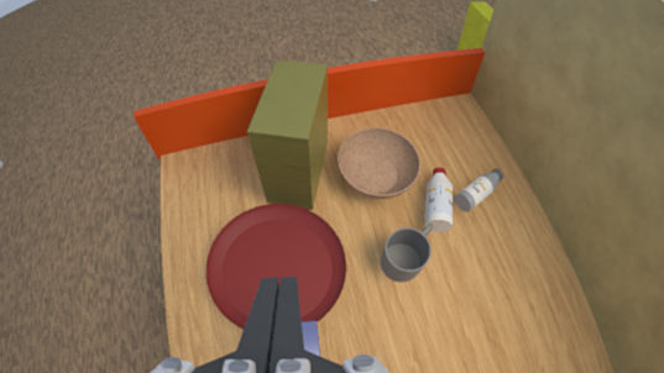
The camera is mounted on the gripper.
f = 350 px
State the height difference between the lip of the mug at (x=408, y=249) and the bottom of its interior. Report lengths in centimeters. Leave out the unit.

6.8

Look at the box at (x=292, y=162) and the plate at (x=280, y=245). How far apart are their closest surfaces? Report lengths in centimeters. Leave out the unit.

0.9

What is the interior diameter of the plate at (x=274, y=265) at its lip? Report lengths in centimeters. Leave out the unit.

26.3

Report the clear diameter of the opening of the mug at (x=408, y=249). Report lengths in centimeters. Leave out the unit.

7.9

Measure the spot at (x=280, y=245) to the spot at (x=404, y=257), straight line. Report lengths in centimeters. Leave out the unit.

24.6

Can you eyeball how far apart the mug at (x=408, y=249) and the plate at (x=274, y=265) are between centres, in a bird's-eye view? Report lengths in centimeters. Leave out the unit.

24.1

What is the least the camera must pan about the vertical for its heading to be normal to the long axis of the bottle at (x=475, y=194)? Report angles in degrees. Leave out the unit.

34

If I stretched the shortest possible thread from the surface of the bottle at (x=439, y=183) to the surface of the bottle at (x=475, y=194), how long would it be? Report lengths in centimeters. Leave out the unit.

1.1

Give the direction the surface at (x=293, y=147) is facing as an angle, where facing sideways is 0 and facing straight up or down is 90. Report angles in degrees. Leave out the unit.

0

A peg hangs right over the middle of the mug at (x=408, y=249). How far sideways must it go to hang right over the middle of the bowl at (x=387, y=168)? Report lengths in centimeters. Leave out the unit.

20.6

